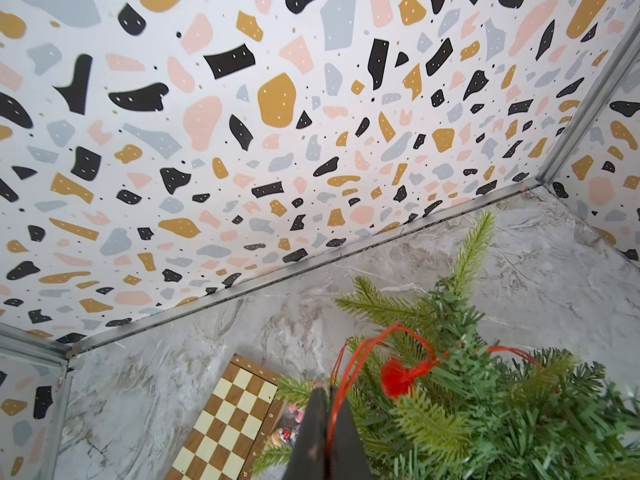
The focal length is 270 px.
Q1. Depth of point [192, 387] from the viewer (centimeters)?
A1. 49.3 cm

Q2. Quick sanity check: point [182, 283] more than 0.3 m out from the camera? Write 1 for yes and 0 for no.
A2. 1

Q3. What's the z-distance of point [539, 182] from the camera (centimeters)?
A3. 67.8 cm

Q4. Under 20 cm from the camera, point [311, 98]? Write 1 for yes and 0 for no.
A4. 0

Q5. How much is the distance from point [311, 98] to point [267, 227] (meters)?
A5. 0.242 m

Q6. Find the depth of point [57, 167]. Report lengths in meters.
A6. 0.352 m

